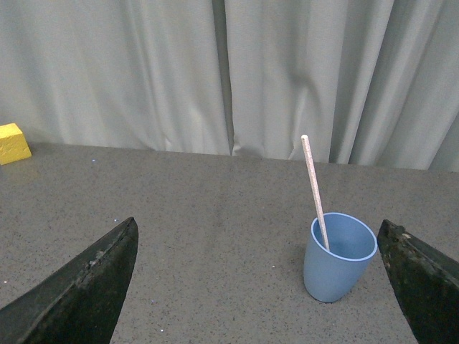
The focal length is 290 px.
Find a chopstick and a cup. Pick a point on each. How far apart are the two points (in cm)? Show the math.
Chopstick: pixel (315, 189), depth ≈ 33.0 cm
Cup: pixel (338, 259), depth ≈ 31.4 cm
Offset in the image plane ≈ 7.9 cm
Depth offset = 33.0 - 31.4 = 1.6 cm
Straight-line distance = √(offset in the image plane² + depth offset²) = √(7.9² + 1.6²) = 8.1 cm
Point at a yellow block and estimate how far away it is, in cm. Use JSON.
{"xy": [13, 142], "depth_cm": 60.4}
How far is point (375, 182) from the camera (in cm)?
64.8
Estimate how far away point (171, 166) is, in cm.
64.8
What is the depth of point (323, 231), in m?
0.343
